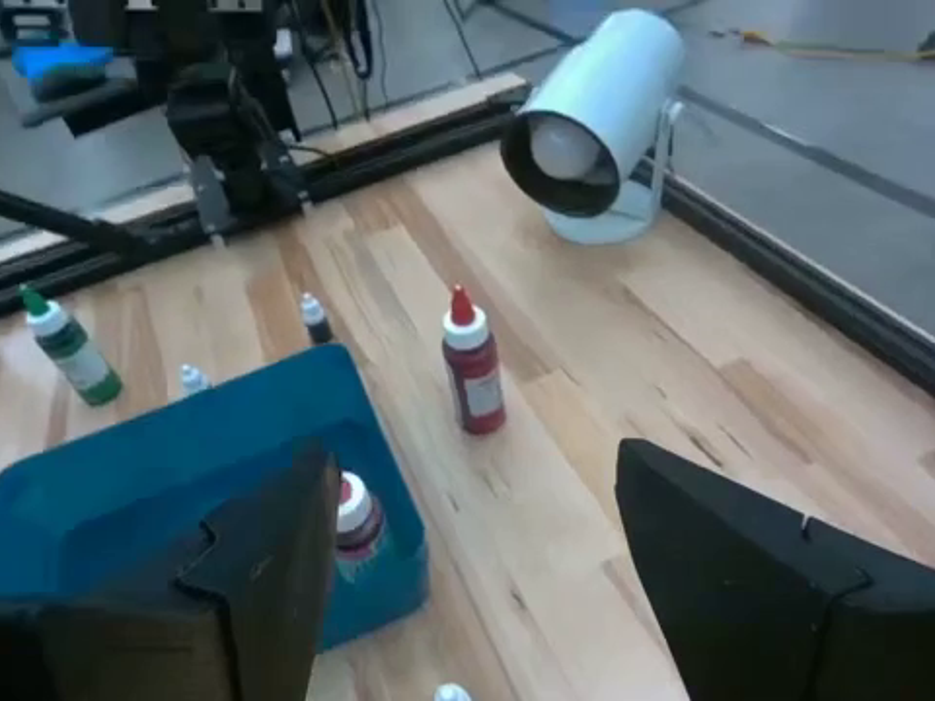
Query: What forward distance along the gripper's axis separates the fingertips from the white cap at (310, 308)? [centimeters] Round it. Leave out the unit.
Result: 42
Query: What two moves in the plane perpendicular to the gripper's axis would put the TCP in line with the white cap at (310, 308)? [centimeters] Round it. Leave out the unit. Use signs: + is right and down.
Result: [-10, 10]
